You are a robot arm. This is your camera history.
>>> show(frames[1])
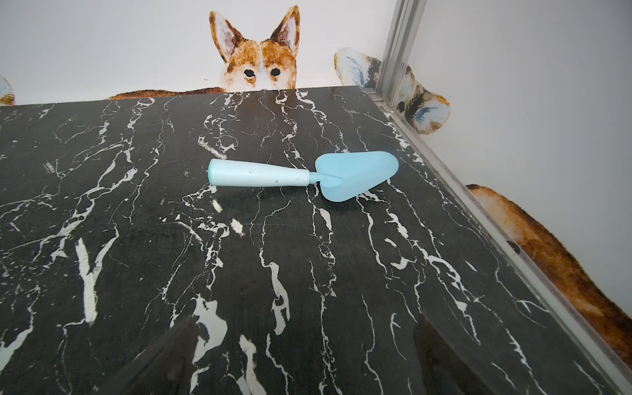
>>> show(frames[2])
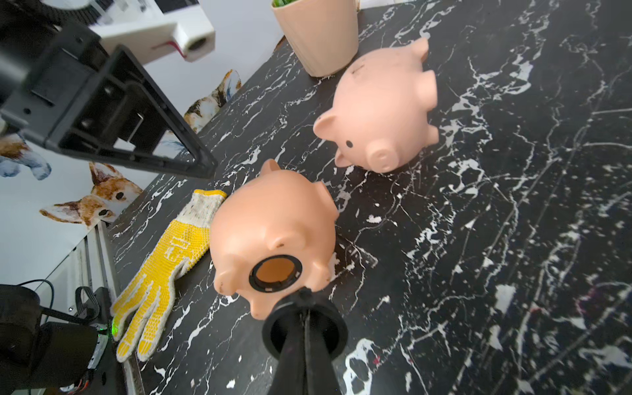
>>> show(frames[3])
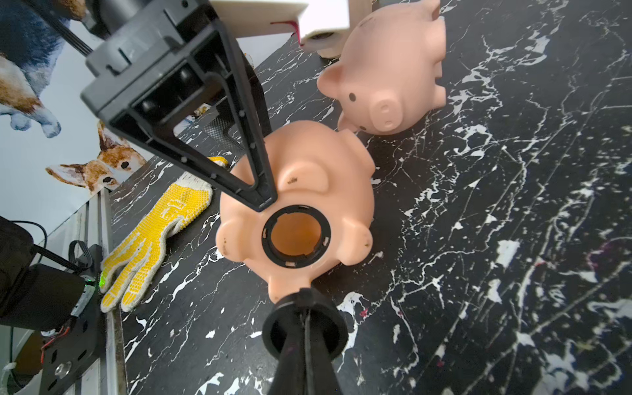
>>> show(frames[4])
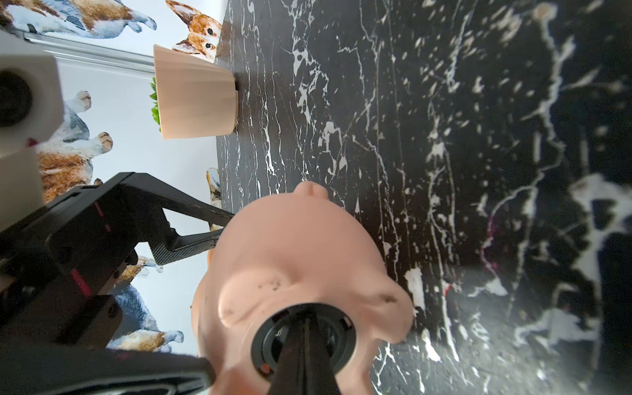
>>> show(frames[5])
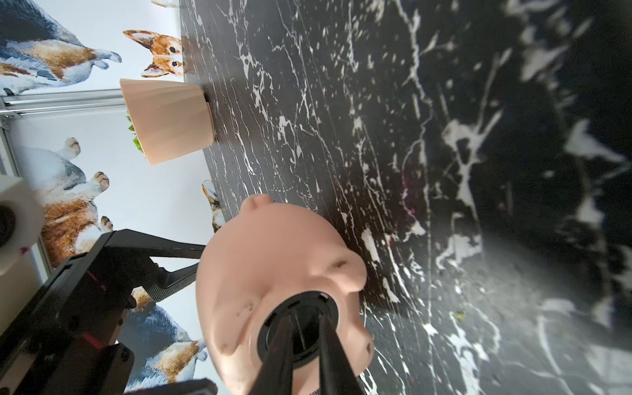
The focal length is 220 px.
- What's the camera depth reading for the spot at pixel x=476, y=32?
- About 6.9 centimetres.
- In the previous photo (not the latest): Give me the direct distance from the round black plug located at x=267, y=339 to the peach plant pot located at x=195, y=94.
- About 36.7 centimetres.
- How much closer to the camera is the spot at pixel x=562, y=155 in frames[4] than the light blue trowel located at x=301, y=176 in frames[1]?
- 16.6 centimetres.
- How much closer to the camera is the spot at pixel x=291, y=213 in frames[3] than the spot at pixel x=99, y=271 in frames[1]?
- 4.7 centimetres.
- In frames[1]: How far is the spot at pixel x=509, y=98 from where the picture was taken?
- About 26.2 centimetres.
